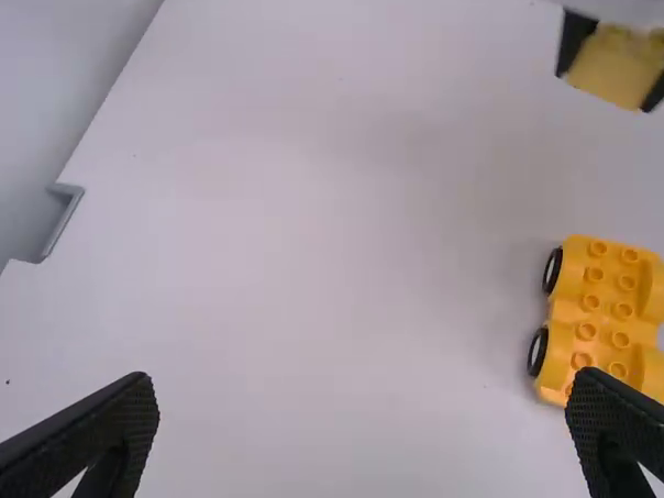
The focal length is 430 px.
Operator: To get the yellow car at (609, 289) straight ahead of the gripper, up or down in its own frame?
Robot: Down.
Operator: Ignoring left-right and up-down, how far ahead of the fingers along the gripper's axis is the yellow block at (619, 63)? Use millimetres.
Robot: 114 millimetres.
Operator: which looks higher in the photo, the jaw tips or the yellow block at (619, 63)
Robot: The yellow block at (619, 63).
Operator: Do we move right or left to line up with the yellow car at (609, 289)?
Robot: Right.
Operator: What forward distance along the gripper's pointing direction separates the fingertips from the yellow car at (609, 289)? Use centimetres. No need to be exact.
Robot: 13 centimetres.
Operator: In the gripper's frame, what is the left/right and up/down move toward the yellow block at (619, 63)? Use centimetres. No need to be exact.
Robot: Right 10 centimetres, up 6 centimetres.
